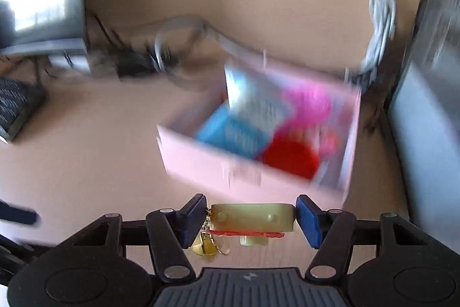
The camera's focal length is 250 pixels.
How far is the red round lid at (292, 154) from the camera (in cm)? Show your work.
True span ~ 6.2 cm
Opposite edges: (268, 146), (319, 165)
Apparent span = sqrt((319 - 268)**2 + (165 - 146)**2) = 54 px
Distance = focal length * true span / apparent span = 250 * 6.2 / 54 = 28.7 cm
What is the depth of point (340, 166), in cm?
28.3
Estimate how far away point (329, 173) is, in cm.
27.8
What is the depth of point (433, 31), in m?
0.26
